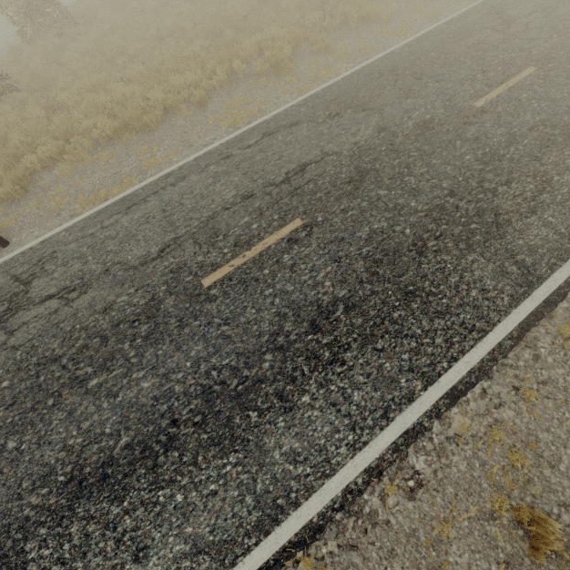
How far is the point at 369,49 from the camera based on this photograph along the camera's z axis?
9235mm

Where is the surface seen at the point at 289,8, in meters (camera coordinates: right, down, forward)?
(0.16, -10.76, 11.35)

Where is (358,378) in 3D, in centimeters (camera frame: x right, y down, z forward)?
(105, 134, 418)

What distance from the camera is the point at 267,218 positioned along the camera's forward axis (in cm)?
583

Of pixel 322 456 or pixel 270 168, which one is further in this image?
pixel 270 168

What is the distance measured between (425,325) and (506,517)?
2.39 m

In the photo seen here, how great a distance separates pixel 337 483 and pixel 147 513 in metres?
2.43

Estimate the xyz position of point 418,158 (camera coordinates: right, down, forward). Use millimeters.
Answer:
(2820, -2663, 6147)

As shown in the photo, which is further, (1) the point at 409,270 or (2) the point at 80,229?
(2) the point at 80,229

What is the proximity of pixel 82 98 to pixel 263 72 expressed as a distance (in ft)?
20.7

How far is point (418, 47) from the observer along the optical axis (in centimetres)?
859

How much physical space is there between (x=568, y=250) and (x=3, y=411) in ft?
30.8

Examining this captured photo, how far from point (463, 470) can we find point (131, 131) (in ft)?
35.6

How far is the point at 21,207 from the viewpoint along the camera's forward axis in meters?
7.46

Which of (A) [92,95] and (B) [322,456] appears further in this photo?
(A) [92,95]

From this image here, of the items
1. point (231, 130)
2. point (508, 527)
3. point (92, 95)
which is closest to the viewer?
point (508, 527)

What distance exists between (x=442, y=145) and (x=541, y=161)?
1.85 metres

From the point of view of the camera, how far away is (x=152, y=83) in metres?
9.57

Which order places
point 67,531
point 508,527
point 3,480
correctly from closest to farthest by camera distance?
point 508,527 → point 67,531 → point 3,480

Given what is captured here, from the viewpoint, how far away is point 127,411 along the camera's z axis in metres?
4.29

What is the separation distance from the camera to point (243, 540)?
11.4 feet

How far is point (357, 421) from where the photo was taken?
3.94 metres

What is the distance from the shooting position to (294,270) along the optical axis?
514cm
